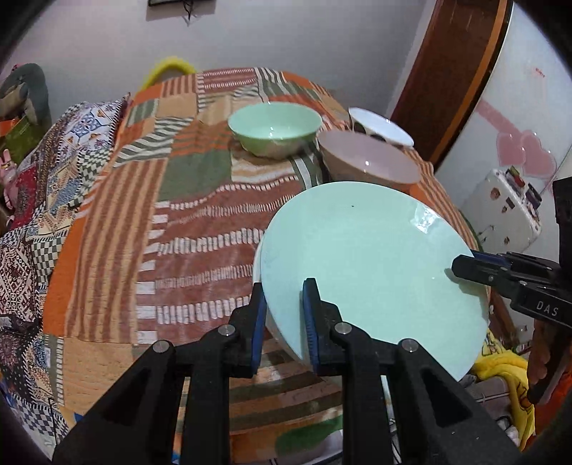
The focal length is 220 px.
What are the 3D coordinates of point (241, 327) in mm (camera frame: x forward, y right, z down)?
(80, -18, 38)

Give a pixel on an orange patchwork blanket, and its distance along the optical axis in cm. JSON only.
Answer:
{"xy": [200, 221], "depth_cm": 23.2}

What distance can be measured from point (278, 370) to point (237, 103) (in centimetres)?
57.3

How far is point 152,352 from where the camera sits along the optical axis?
0.057 metres

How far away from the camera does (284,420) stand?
11.9cm

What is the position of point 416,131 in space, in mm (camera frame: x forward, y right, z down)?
(1748, 1295, -1002)

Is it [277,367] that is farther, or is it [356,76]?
[356,76]

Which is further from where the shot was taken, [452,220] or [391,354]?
[452,220]

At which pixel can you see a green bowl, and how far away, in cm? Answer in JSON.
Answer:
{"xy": [275, 128], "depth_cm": 35.4}

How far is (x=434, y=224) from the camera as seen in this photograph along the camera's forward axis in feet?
0.559

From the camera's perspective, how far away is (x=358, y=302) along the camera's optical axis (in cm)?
13.0

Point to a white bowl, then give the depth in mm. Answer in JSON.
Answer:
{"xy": [378, 124], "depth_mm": 411}

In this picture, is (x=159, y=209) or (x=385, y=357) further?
(x=159, y=209)

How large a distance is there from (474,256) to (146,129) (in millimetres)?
642

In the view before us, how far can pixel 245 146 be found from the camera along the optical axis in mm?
299

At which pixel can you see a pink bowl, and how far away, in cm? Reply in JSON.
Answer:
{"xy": [368, 161], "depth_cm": 32.2}

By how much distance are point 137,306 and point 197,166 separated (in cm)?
21.5

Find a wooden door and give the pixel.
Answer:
(453,71)

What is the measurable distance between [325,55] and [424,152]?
1.283 m

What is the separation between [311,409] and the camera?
0.125m

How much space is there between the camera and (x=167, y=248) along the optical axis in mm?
207

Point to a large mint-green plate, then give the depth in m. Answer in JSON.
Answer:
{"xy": [371, 261], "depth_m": 0.152}

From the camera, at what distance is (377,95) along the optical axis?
1.810 m
